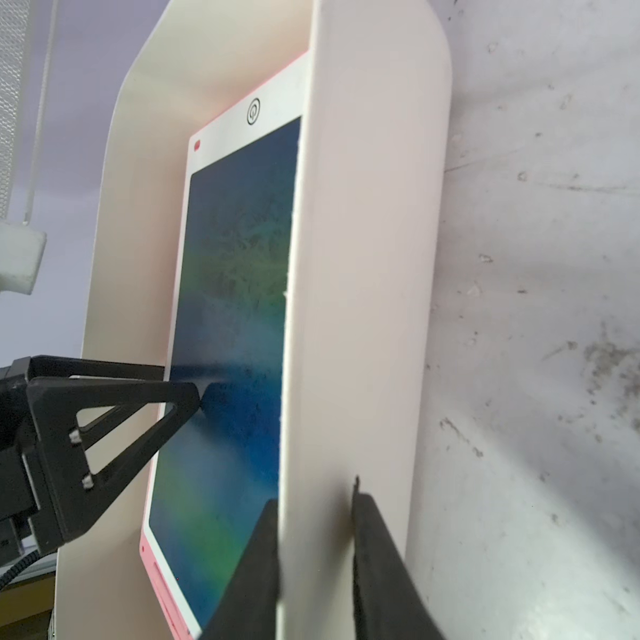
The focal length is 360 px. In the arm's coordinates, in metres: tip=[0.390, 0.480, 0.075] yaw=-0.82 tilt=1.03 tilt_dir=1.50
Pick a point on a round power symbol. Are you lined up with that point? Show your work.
Round power symbol: pixel (253, 112)
Where the gripper would land, going straight down: (403, 495)
Error right in the picture ≈ -0.064 m
Error up in the picture ≈ 0.163 m
Picture right, in the arm's axes = (cos(yaw), sin(yaw)) = (cos(-0.82), sin(-0.82)) = (0.682, -0.731)
Picture up, in the arm's axes = (-sin(yaw), cos(yaw)) = (0.731, 0.682)
Move = error right * picture right + error up * picture up = -0.064 * (0.682, -0.731) + 0.163 * (0.731, 0.682) = (0.076, 0.158) m
New position = tip + move = (0.390, 0.480) + (0.076, 0.158) = (0.466, 0.638) m
Distance to move = sqrt(0.076^2 + 0.158^2) = 0.175 m
Lined up (within 0.02 m)? 0.175 >= 0.02, so no
